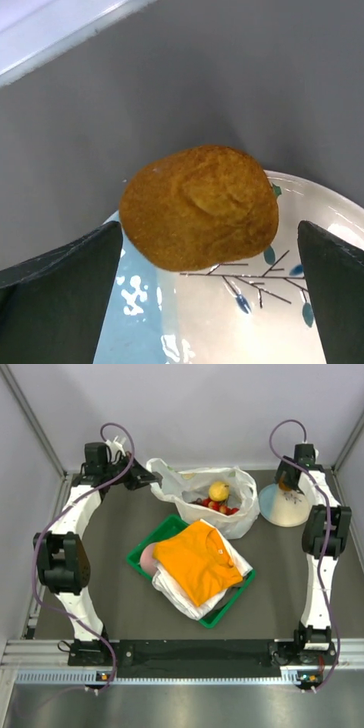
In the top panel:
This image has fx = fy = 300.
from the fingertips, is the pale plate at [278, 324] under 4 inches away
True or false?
true
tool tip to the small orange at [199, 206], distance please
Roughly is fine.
approximately 4 centimeters
